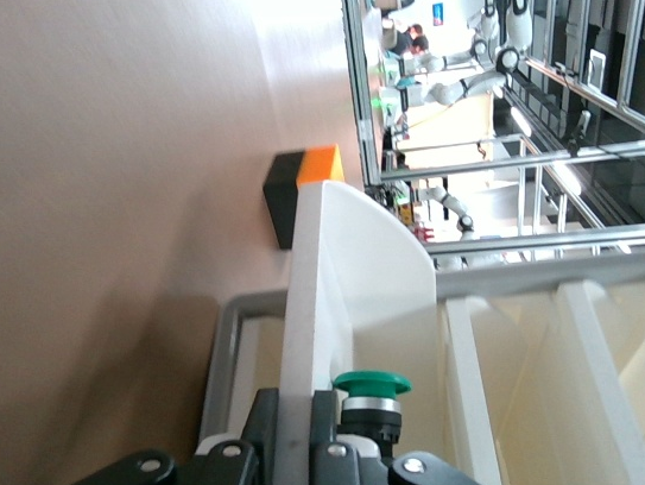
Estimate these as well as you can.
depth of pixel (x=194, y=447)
Around 10.1 in
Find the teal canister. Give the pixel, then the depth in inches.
Not in view
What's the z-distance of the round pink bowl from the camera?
No round pink bowl visible
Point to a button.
(x=370, y=385)
